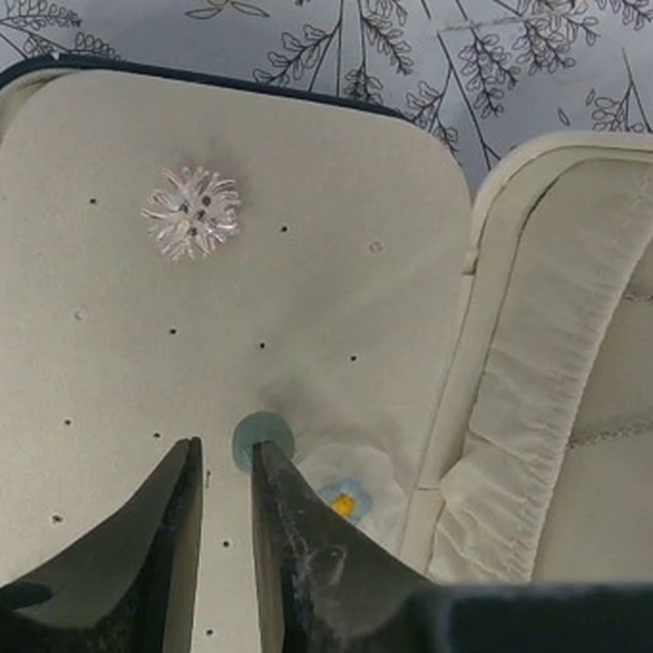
Looking at this image, which object is farther from the gripper's fingertips: the case at (x=583, y=357) or the small green round stud at (x=259, y=427)?
case
In this photo, with respect to the case at (x=583, y=357), does the snowflake stud at (x=192, y=217) appear left or right?
left
Considering only the image's vertical axis, to reach the case at (x=583, y=357), which way does the snowflake stud at (x=192, y=217) need to move?
down
